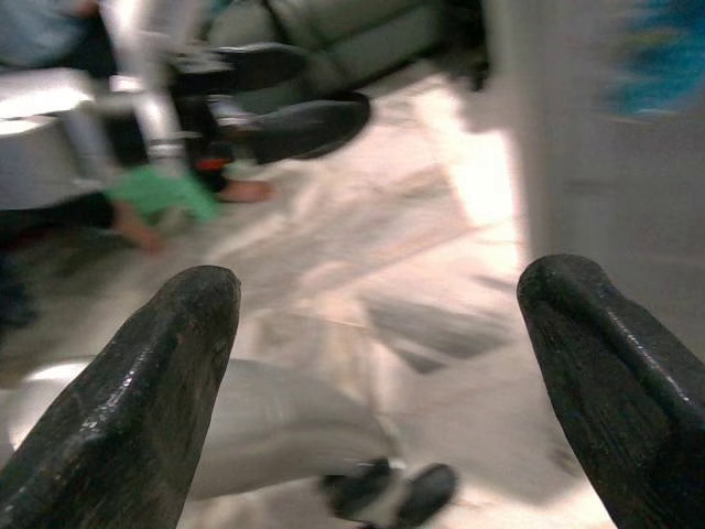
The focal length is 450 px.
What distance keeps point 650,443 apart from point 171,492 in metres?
0.070

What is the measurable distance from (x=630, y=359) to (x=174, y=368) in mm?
70

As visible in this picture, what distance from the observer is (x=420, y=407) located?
2.730 ft

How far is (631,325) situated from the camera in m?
0.069

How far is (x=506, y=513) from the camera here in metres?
0.688

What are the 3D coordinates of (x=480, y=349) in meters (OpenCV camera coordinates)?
(0.252, 0.176, 0.850)

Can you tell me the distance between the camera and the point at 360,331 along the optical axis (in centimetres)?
96.0

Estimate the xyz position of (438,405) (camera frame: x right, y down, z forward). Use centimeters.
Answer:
(16.6, 27.3, 82.3)

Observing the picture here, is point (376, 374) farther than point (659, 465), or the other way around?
point (376, 374)

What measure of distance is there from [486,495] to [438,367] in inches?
9.05

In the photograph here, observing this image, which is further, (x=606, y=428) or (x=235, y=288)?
(x=235, y=288)

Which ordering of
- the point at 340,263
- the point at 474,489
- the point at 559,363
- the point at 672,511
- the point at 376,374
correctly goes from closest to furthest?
the point at 672,511, the point at 559,363, the point at 474,489, the point at 376,374, the point at 340,263

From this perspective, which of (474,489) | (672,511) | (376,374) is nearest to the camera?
(672,511)

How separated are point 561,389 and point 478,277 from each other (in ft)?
2.893

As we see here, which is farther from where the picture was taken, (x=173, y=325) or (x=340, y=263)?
(x=340, y=263)

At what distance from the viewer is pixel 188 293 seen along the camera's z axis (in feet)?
0.255

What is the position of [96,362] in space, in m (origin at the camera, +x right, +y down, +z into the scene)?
(-0.038, 0.016, 0.067)

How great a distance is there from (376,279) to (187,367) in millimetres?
960

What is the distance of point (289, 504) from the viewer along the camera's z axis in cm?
81.6

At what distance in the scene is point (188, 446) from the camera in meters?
0.072

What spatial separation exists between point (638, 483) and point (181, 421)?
0.070 m

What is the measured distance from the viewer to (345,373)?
91.5 cm

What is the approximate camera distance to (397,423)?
32.65 inches
